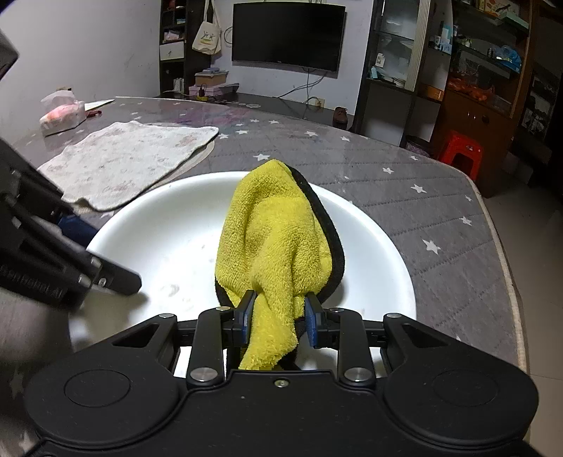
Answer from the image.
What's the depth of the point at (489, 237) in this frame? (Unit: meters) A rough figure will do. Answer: It's 0.28 meters away.
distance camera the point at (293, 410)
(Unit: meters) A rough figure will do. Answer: The depth is 0.04 meters.
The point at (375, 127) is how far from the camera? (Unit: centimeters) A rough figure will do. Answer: About 193 centimeters from the camera.
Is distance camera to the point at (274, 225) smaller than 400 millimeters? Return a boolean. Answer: True
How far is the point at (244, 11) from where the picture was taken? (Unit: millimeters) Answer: Somewhere near 1746 millimeters.
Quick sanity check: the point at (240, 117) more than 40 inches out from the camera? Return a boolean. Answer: False
